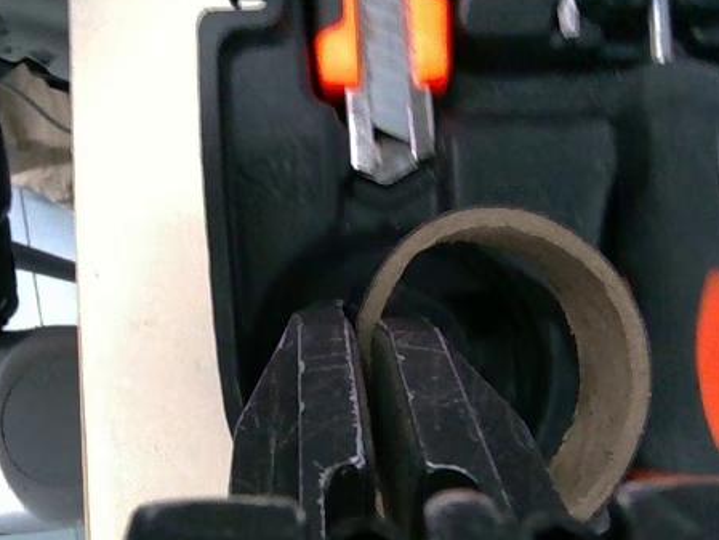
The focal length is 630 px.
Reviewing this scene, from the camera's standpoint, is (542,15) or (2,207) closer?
(542,15)

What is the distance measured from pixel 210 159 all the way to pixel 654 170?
8.2 centimetres

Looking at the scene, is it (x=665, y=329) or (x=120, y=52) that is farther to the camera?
(x=120, y=52)

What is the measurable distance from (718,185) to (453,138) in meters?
0.05

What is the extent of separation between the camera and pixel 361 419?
2.67 inches

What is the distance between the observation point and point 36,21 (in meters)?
0.28

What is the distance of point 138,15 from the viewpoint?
0.14 meters

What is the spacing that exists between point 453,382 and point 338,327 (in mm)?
29

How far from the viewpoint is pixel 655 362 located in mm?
115

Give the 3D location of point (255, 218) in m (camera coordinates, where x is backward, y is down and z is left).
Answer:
(-0.114, -0.009, 0.019)

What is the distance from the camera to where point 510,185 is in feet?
0.40

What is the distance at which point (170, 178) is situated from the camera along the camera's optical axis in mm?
136

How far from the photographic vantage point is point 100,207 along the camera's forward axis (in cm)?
13.3

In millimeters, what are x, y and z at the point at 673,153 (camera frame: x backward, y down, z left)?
(-123, -22, -58)

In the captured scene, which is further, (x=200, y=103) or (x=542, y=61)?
(x=542, y=61)

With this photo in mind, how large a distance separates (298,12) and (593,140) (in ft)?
0.20

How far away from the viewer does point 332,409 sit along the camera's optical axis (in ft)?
0.23
